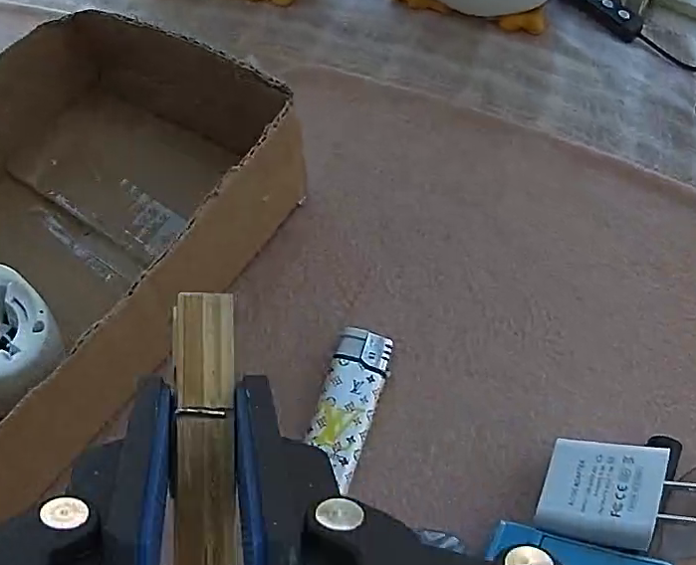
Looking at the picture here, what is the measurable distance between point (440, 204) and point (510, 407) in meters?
0.104

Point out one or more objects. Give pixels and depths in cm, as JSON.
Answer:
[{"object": "patterned lighter", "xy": [348, 412], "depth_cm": 23.6}, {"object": "white USB charger", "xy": [612, 491], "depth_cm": 19.8}, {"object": "open cardboard box", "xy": [259, 183], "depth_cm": 24.5}, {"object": "wooden clothespin", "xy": [204, 442], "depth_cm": 11.0}]

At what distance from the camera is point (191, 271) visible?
23.1cm

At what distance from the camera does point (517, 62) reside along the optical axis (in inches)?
13.86

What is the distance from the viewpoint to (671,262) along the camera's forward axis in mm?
278

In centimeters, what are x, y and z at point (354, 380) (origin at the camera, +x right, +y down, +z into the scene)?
(0.3, 3.9, 24.3)

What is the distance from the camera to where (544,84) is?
1.123ft

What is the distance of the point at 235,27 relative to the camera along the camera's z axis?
1.228 ft

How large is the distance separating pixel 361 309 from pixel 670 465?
150mm

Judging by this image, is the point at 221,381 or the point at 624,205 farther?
the point at 624,205

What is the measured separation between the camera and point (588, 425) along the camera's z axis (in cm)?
24.1

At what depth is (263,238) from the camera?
27.7 centimetres

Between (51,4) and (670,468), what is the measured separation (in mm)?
499

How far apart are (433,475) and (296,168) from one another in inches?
5.67

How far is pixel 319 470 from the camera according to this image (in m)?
0.093

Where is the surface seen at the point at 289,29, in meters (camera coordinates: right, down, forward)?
(-0.033, -0.162, 0.371)

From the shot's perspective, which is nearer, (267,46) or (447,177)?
(447,177)
